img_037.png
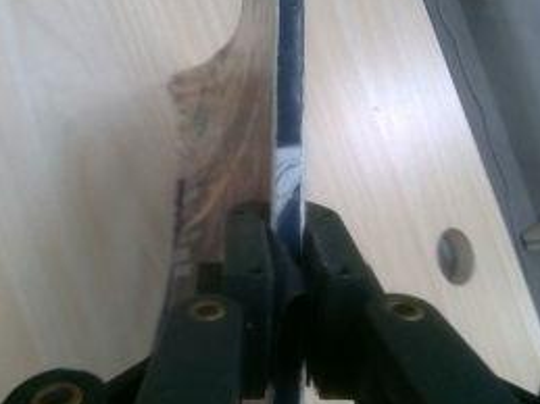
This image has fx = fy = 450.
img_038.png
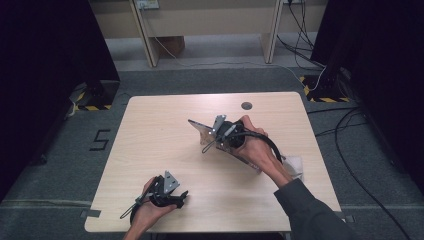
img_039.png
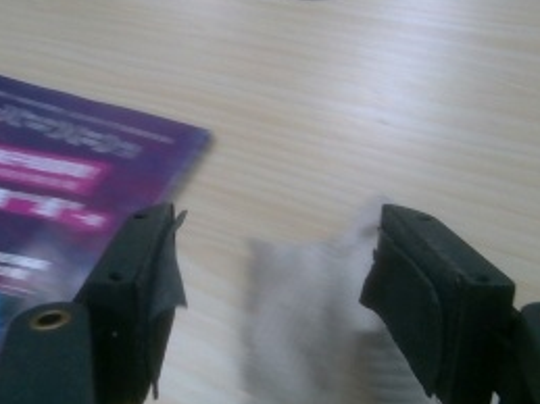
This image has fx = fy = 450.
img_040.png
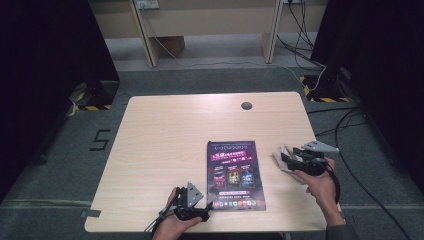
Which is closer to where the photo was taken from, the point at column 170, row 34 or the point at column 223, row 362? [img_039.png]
the point at column 223, row 362
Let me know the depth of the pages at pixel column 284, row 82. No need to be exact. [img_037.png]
4 inches
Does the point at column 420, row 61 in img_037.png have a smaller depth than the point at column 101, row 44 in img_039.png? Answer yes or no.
no
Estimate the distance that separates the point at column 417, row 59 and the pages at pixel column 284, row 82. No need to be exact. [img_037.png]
14 inches
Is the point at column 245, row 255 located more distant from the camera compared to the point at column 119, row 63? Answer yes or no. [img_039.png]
no
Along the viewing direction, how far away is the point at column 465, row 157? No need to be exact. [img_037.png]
17 inches
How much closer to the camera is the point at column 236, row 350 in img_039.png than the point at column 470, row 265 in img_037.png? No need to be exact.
9 inches
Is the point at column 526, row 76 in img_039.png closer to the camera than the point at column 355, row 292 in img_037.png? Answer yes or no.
no
